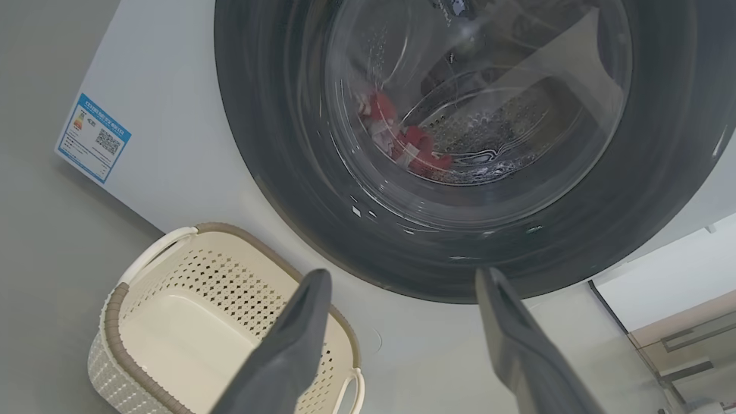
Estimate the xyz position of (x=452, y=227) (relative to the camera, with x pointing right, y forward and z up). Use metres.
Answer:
(0.096, 0.422, -0.026)

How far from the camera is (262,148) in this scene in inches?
14.74

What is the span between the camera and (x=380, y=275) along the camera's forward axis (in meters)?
0.434

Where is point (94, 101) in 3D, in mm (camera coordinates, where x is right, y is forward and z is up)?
(-292, 409, 113)

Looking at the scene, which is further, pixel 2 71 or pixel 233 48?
pixel 2 71

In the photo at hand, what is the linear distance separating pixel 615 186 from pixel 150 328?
553mm

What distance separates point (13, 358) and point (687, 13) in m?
0.660

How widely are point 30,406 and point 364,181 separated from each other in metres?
0.390

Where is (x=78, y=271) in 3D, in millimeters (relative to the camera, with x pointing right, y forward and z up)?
(-344, 453, -76)

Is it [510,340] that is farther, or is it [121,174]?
[121,174]

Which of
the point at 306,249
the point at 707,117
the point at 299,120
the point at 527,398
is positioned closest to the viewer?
the point at 527,398

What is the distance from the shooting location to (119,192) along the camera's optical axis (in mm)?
474

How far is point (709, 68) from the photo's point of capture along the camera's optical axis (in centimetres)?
26.0

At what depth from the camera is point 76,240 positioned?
47.2 cm

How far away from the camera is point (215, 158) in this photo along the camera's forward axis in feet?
1.409

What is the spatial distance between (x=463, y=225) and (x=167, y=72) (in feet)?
1.144

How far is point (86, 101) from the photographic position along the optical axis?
0.409m

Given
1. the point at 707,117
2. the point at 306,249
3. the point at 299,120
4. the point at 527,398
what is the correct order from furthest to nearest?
1. the point at 306,249
2. the point at 299,120
3. the point at 707,117
4. the point at 527,398

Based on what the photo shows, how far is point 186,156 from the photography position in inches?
17.05

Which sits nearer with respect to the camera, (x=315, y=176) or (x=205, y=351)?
(x=315, y=176)

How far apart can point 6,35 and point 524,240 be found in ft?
2.494

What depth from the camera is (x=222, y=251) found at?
0.475 metres

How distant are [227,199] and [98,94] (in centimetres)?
16.9
